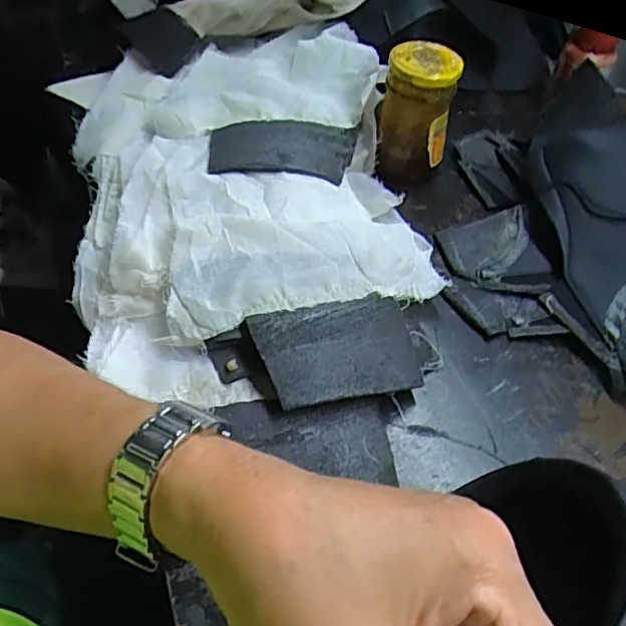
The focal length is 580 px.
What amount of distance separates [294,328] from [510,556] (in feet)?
0.663

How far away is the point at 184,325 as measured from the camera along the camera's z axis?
35.1 centimetres

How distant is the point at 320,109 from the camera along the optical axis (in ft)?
1.577

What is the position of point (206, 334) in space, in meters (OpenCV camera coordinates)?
(-0.064, 0.013, 0.346)

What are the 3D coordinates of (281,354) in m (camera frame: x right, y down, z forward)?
(-0.018, 0.024, 0.334)

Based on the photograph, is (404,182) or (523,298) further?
(404,182)

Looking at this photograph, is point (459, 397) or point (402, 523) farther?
point (459, 397)

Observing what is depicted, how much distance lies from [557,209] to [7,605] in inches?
18.95

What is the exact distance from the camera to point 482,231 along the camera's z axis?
464 millimetres

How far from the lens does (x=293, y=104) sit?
0.475 m

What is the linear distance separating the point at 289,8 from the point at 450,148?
217 millimetres

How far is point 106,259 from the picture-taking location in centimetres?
40.3

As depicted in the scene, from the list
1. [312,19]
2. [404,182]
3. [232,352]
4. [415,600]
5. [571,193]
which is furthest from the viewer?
[312,19]

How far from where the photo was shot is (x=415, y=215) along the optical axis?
495 mm

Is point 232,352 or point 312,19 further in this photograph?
point 312,19

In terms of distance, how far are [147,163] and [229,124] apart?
77 millimetres

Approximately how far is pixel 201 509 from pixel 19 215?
0.730 metres

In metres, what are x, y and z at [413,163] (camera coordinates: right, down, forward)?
(0.087, -0.130, 0.497)

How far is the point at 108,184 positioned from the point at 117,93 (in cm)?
12.7

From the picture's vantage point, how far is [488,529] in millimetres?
161

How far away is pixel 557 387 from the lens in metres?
0.391

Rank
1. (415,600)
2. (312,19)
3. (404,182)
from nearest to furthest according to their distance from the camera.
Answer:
(415,600)
(404,182)
(312,19)

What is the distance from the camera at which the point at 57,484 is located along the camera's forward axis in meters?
0.204
